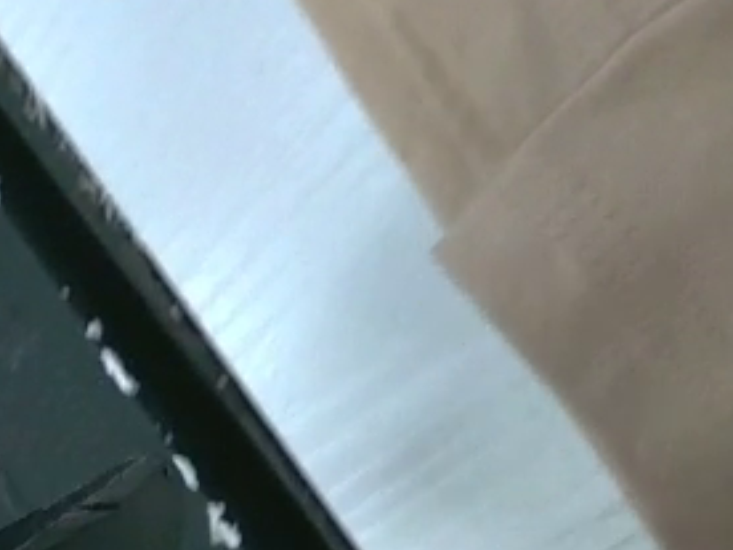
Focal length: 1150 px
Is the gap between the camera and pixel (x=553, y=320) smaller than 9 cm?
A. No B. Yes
A.
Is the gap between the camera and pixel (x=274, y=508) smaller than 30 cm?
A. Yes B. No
A.
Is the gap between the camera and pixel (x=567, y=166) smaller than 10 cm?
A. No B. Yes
A.
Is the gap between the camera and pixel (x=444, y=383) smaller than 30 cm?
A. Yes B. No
A.
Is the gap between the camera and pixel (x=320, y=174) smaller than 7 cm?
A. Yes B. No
B.
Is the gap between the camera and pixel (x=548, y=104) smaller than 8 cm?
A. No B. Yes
A.
